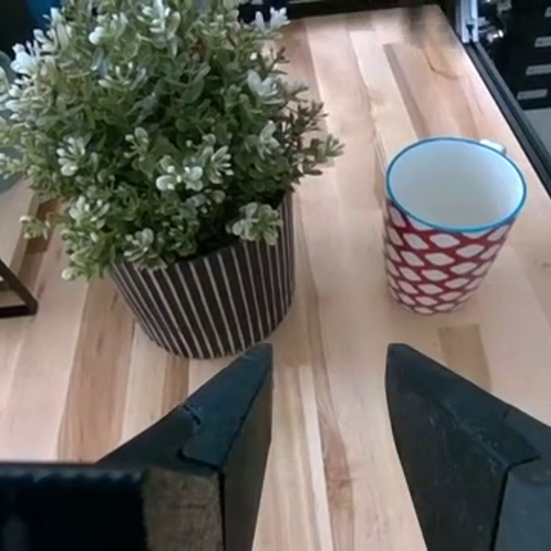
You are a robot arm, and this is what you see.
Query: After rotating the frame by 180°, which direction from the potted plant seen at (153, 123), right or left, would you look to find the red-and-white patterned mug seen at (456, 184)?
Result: left
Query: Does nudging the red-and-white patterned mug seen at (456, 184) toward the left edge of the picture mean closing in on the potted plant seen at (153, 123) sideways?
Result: yes
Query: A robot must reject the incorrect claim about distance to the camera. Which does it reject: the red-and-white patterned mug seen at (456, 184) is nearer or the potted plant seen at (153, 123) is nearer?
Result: the red-and-white patterned mug is nearer
